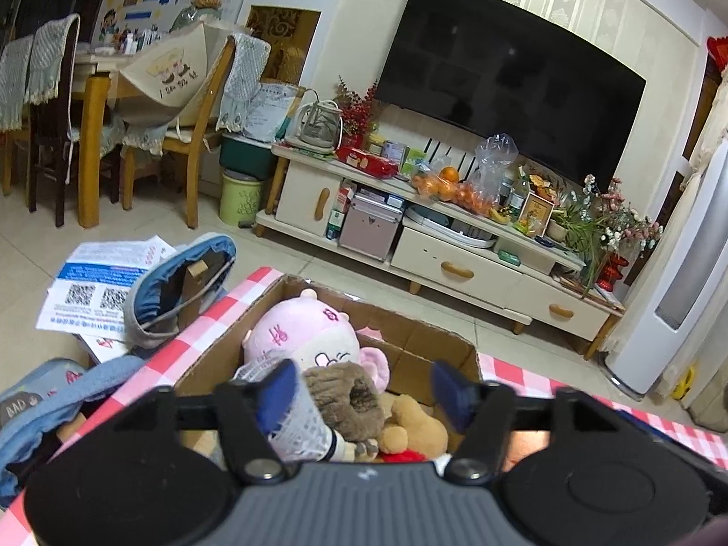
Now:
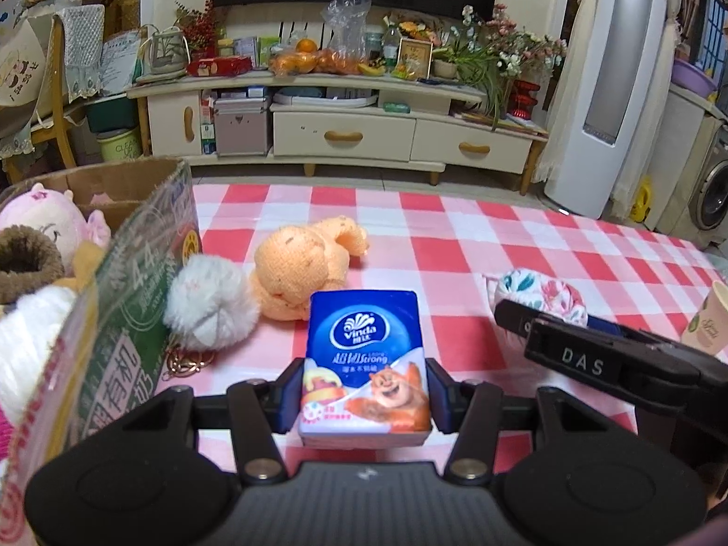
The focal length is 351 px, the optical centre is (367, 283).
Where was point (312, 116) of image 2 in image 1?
[436, 242]
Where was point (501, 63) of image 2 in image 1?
[604, 237]
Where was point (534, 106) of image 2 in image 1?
[618, 280]
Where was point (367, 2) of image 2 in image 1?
[514, 152]
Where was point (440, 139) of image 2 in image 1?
[535, 296]
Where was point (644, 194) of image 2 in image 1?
[688, 374]
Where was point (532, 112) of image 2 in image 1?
[614, 284]
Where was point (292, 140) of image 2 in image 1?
[411, 258]
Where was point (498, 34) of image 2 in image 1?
[608, 207]
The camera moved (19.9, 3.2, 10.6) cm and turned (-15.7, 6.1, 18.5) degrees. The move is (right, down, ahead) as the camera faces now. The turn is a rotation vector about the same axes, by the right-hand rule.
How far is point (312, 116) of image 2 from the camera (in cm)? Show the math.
Match in image 1: (436, 242)
Lens distortion: too large to triangulate
Estimated depth ≈ 108.9 cm
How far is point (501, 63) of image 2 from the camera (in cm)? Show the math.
Match in image 1: (604, 237)
Lens distortion: too large to triangulate
Estimated depth ≈ 108.1 cm
